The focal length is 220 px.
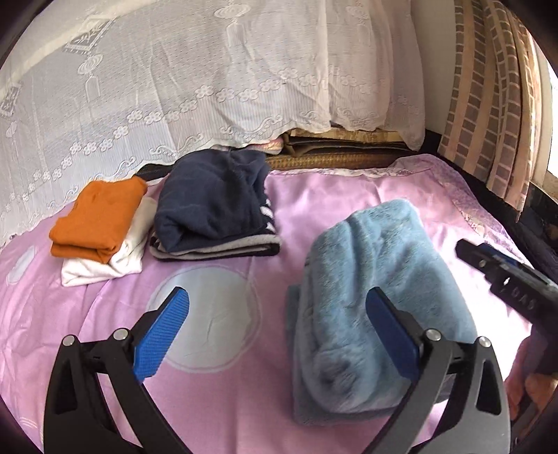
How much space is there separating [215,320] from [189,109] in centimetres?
53.3

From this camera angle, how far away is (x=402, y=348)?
66mm

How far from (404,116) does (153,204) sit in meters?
0.82

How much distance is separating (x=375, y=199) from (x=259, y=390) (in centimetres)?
40.0

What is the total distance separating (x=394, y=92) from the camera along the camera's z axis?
54.8 centimetres

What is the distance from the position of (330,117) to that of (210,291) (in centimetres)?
56.1

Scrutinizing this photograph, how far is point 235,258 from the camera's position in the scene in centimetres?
31.6

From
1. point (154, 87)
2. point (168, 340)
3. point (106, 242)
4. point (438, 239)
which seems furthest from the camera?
point (154, 87)

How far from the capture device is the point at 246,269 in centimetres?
29.5

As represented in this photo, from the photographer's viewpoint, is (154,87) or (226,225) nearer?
(226,225)

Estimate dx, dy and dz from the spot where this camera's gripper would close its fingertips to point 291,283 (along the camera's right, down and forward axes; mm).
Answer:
(20, 36, 146)

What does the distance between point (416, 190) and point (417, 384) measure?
0.52 m

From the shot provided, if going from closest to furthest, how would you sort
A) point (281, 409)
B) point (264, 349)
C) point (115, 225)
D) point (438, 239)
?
point (281, 409)
point (264, 349)
point (115, 225)
point (438, 239)

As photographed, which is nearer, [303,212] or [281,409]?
[281,409]

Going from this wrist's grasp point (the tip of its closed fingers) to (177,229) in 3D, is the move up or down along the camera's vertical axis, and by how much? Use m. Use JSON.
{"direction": "up", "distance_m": 0.035}

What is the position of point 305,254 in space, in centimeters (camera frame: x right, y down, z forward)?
(4.4, 3.7, 32.2)

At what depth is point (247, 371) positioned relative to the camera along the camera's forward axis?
0.573ft

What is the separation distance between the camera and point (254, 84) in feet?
1.54

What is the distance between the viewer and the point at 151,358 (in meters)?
0.06

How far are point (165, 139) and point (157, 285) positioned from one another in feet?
1.47

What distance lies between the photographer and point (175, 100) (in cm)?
46.5

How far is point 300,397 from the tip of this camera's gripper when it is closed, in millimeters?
113

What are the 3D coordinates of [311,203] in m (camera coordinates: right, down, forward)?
(0.069, -0.050, 0.407)

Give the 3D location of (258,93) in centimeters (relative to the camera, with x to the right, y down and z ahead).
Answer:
(-4.5, -35.8, 48.4)

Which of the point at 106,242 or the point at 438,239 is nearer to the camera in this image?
the point at 106,242

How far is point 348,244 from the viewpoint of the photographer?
17.9 cm

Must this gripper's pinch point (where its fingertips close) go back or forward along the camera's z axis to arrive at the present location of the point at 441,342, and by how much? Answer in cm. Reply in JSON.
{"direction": "back", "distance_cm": 7.6}
